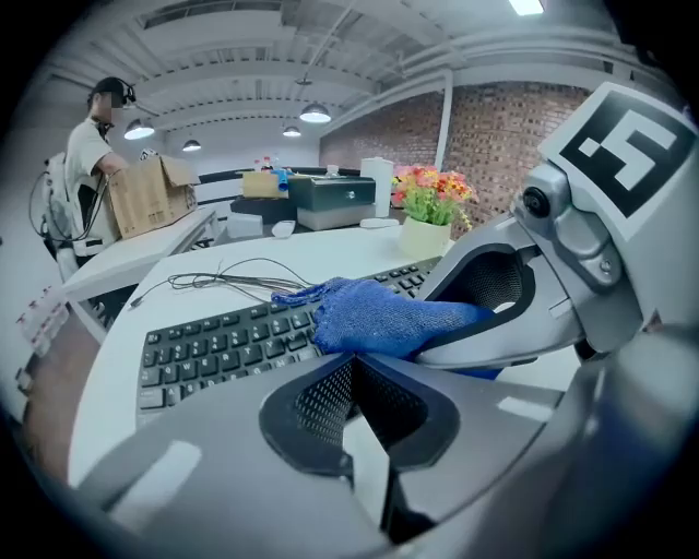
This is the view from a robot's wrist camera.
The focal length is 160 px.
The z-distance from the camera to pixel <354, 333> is 9.4 cm.
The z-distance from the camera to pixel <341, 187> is 40.8 cm.
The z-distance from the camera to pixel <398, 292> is 19.5 cm.
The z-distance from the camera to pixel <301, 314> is 15.2 cm.
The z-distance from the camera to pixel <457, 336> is 8.2 cm.
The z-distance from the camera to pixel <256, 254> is 29.9 cm.
